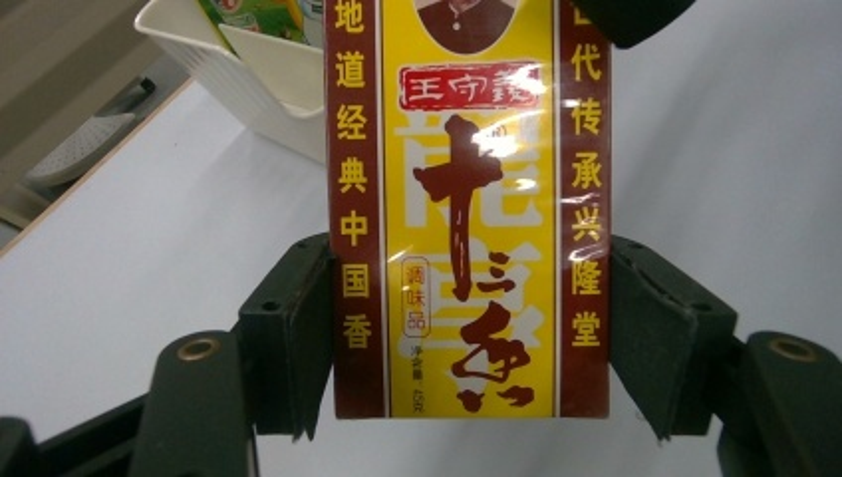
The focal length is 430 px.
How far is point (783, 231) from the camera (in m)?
0.16
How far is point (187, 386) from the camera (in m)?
0.05
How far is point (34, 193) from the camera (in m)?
1.49
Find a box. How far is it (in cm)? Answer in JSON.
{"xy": [469, 110], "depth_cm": 7.9}
